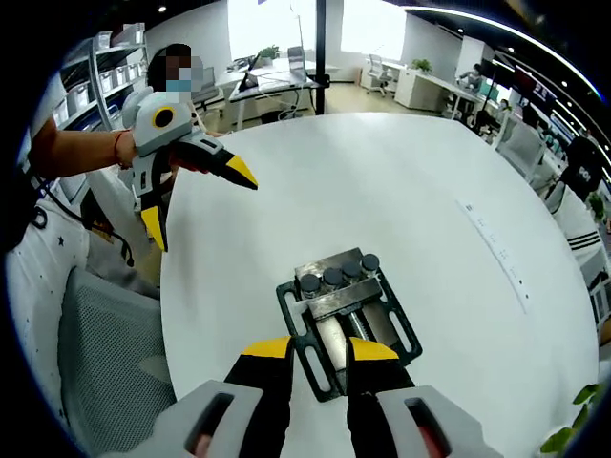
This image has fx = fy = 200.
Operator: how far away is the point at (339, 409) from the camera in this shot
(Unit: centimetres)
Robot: 16.8
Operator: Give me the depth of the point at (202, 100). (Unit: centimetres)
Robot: 215.5
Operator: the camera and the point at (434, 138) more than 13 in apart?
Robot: yes
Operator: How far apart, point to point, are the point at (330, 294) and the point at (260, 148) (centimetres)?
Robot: 40.3
